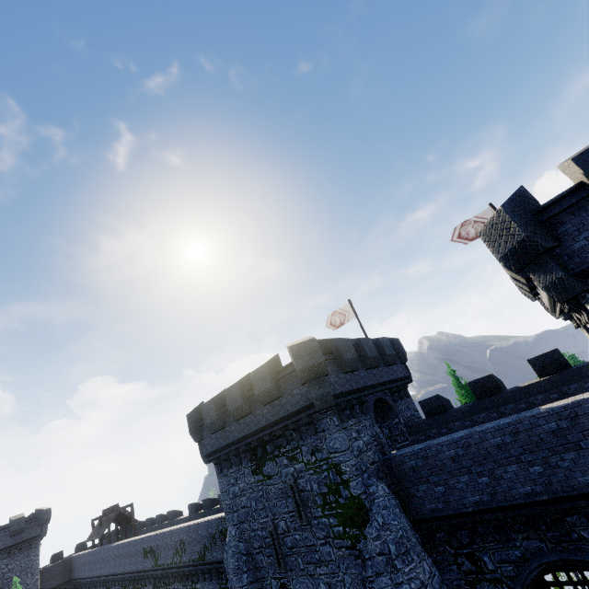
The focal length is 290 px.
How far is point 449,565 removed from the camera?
1245 centimetres

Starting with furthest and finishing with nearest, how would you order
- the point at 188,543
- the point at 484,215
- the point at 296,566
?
1. the point at 188,543
2. the point at 484,215
3. the point at 296,566

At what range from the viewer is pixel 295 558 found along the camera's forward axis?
13664 mm

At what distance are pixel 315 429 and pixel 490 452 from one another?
7032mm

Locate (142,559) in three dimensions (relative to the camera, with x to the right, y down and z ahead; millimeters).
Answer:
(-14546, 25269, 28125)

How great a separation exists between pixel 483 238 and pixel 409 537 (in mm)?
11573

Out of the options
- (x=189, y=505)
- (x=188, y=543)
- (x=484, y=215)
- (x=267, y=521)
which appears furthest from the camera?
(x=189, y=505)

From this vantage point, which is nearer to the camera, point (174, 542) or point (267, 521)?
point (267, 521)

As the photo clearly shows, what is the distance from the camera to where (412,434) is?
55.6ft

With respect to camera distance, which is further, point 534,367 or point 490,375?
point 490,375

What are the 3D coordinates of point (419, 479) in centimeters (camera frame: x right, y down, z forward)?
(556, 827, 1314)

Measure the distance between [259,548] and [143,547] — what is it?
21.3m

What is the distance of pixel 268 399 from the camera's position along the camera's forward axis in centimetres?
1483

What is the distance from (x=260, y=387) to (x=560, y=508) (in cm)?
1218

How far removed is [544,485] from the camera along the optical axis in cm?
1045

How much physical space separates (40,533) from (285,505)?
46363 millimetres

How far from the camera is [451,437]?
12.5 m

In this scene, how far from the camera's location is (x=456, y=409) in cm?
1562

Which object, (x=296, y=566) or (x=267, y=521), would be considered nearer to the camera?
(x=296, y=566)

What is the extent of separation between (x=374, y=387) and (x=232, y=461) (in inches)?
368

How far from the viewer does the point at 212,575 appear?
21984 mm

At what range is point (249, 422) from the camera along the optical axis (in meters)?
16.0

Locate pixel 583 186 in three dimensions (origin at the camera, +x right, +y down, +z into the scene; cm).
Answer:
(810, -304, 827)
